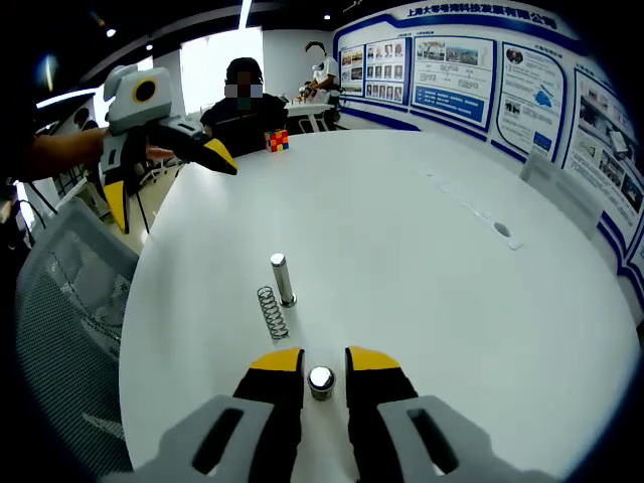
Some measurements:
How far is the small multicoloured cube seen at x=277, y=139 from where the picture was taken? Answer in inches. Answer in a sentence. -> The camera is separated from the small multicoloured cube seen at x=277, y=139 by 20.9 inches.
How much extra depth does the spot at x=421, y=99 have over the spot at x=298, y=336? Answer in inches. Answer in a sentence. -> The difference in camera distance, the spot at x=421, y=99 minus the spot at x=298, y=336, is 70.3 inches.
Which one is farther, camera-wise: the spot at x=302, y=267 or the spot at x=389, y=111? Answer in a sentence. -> In this photo, of the spot at x=302, y=267 and the spot at x=389, y=111, the more distant one is the spot at x=389, y=111.
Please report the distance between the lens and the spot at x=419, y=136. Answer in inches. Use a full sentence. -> The distance between the camera and the spot at x=419, y=136 comes out to 30.6 inches.
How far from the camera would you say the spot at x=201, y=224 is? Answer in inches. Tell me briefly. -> The camera depth at the spot at x=201, y=224 is 11.6 inches.
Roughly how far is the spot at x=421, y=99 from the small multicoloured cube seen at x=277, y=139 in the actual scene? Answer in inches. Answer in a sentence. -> The real-world distance between the spot at x=421, y=99 and the small multicoloured cube seen at x=277, y=139 is approximately 97.8 inches.
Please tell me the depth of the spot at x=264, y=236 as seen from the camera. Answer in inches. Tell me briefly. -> The spot at x=264, y=236 is at a depth of 10.6 inches.
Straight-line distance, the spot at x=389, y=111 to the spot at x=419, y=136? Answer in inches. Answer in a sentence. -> The real-world distance between the spot at x=389, y=111 and the spot at x=419, y=136 is approximately 95.9 inches.
